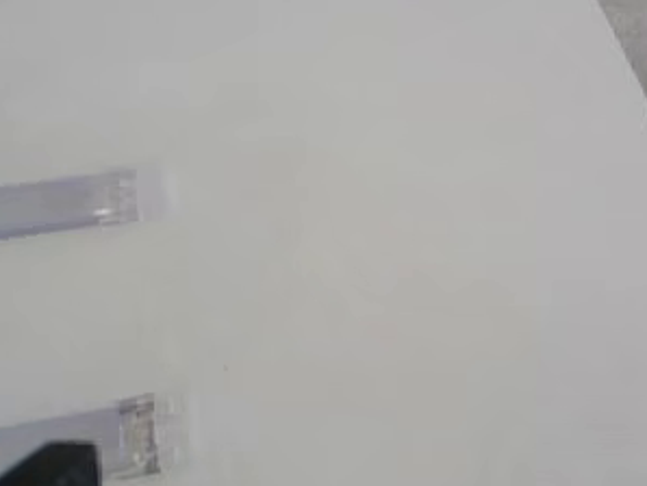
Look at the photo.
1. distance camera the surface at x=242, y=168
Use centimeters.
approximately 57.7 cm
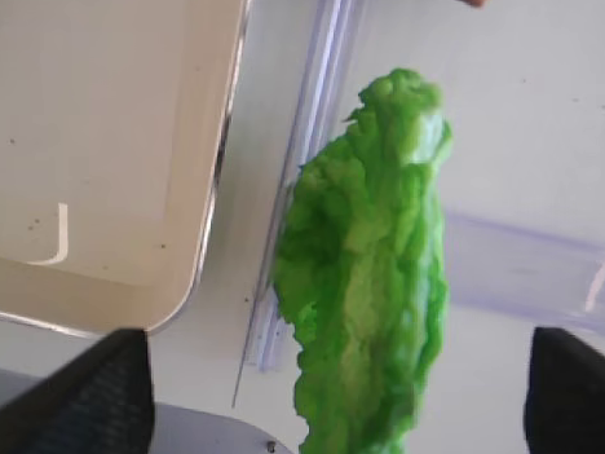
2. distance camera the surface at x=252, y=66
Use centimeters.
approximately 21.7 cm
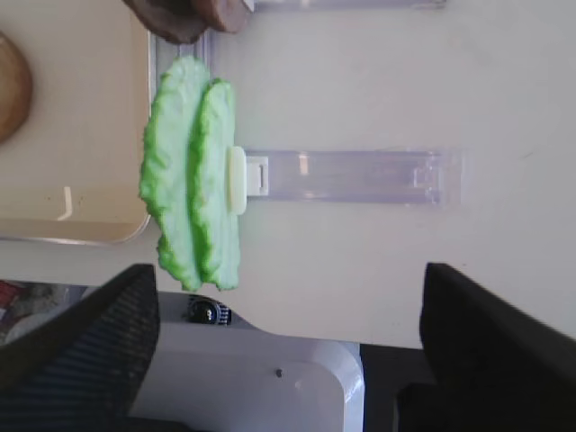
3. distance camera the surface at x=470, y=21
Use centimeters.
approximately 27.1 cm
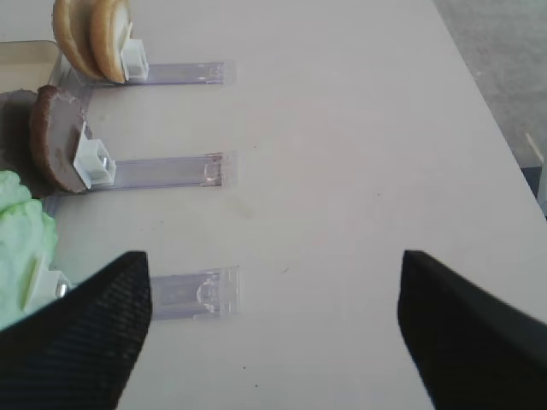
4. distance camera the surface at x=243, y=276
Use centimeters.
approximately 34.0 cm
